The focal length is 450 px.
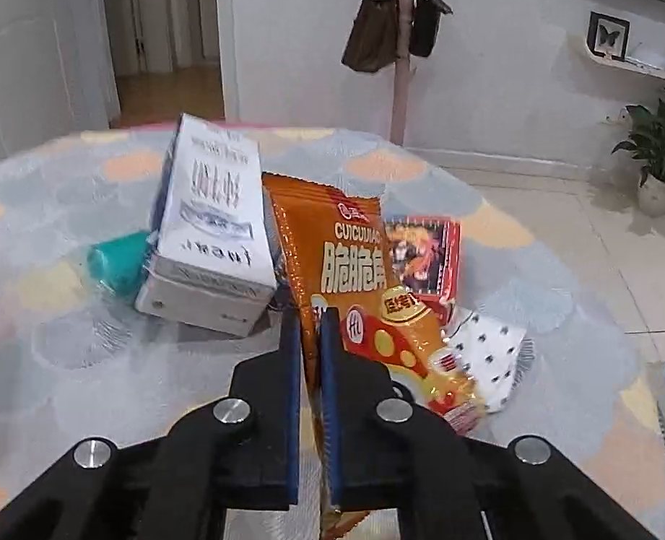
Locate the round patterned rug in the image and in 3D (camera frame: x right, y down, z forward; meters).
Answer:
[38, 348], at (-0.152, 0.046, 0.194)

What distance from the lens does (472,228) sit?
26.6cm

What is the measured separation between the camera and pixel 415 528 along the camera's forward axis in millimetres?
56

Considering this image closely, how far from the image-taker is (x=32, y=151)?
1.136ft

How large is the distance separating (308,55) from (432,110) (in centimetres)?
54.6

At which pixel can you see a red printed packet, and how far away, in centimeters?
(421,258), 21.1 centimeters

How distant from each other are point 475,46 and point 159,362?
168.6 centimetres

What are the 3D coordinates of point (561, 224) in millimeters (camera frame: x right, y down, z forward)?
(874, -150, 1529)

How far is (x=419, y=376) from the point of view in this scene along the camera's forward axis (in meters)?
0.15

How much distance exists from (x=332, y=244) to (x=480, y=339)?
4.21 inches

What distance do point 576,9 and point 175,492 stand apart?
1.89 meters

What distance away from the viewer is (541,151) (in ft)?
5.66

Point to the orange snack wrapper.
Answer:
(349, 276)

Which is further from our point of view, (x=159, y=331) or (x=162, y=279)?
(x=159, y=331)

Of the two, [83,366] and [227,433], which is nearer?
[227,433]

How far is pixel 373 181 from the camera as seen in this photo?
0.996 ft

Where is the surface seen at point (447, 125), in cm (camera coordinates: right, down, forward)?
(47.8, -58.2, 171.6)

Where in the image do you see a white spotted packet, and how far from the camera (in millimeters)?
(489, 355), 197 millimeters

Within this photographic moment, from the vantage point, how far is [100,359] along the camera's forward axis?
0.19 meters

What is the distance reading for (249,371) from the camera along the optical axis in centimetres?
9.7

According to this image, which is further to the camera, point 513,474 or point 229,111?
point 229,111
